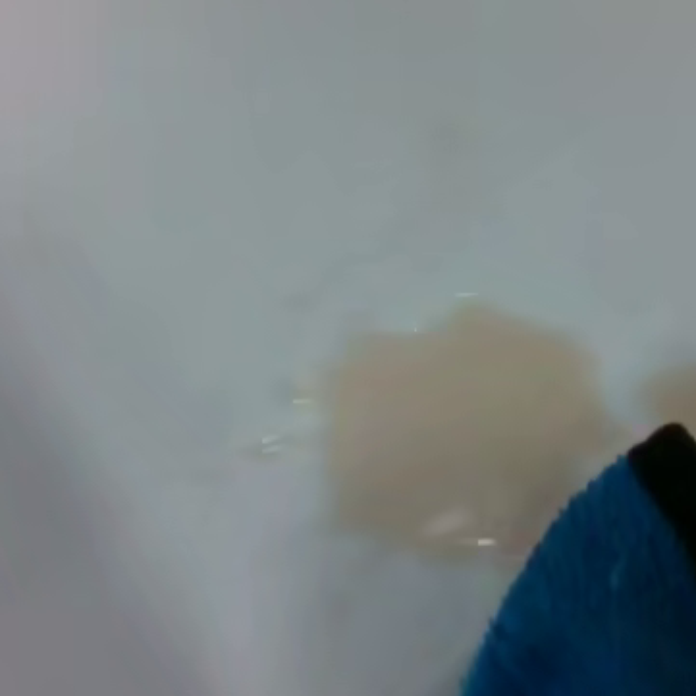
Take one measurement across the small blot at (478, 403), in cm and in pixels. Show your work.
Real size: about 5.2 cm
Edge pixels: (366, 531), (545, 329)
Apparent size = sqrt((545 - 366)^2 + (531 - 329)^2) = 270 px
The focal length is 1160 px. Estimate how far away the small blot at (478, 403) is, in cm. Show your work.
Distance from the camera = focal length * real size / apparent size = 1160 * 5.2 / 270 = 22.3 cm
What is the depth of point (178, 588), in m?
0.25
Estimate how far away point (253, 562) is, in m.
0.24
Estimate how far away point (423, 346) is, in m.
0.22
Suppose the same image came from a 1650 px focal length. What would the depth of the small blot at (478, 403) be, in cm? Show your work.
Distance from the camera = focal length * real size / apparent size = 1650 * 5.2 / 270 = 31.8 cm
